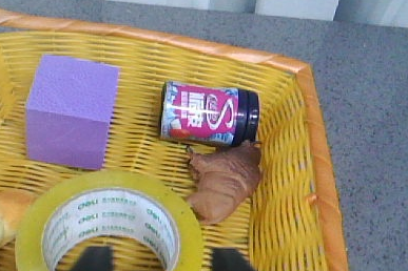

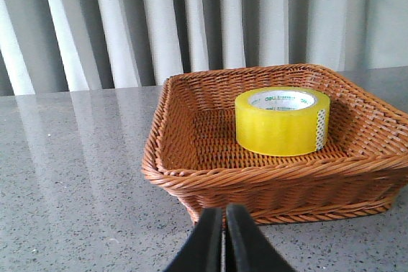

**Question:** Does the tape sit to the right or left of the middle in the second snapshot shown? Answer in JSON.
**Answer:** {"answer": "right"}

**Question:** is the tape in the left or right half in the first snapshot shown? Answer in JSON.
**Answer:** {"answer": "left"}

